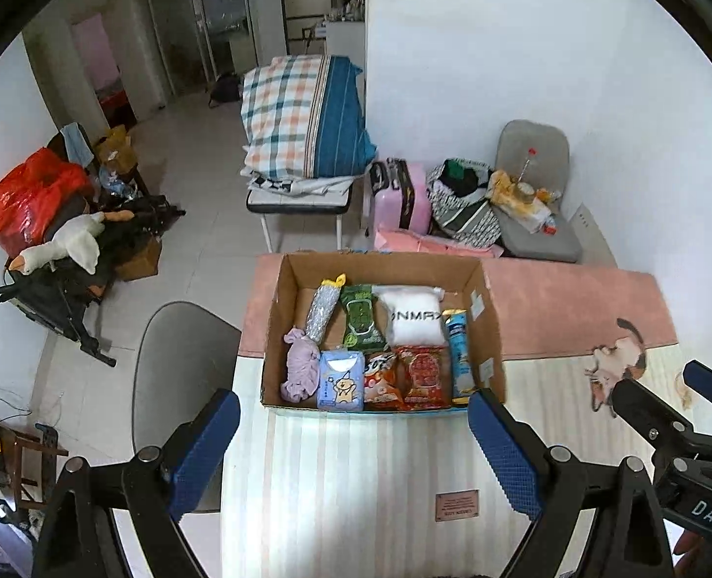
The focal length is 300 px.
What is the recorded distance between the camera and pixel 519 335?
524mm

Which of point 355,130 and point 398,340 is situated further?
point 355,130

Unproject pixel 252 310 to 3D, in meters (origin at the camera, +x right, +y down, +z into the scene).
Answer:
(-0.198, 0.040, 0.550)

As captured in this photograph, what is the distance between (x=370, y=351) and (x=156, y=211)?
5.489 feet

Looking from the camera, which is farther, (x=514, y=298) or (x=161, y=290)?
(x=161, y=290)

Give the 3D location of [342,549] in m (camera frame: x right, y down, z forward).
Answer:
(-0.020, 0.391, 0.327)

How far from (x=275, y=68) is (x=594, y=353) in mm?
1477

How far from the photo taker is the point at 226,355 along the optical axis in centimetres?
56.5

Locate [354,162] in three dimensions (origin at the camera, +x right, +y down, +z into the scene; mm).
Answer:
(-6, -492, 1093)

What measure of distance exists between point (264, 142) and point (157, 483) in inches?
48.29

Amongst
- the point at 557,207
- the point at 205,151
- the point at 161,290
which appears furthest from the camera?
the point at 205,151

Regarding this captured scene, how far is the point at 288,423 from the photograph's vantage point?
0.439 m

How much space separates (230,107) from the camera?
2.735m

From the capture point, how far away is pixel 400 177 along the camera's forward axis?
1.124 metres

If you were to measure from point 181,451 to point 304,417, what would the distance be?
407 millimetres

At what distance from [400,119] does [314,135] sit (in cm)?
35.6

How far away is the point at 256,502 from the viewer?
1.192ft

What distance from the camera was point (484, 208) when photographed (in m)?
1.152

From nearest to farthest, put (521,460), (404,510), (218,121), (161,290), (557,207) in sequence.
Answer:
(521,460)
(404,510)
(557,207)
(161,290)
(218,121)

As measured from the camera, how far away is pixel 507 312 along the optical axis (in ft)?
1.815

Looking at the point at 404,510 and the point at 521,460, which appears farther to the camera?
the point at 404,510

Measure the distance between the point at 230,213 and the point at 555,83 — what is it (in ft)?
6.140

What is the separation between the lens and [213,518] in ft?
2.706
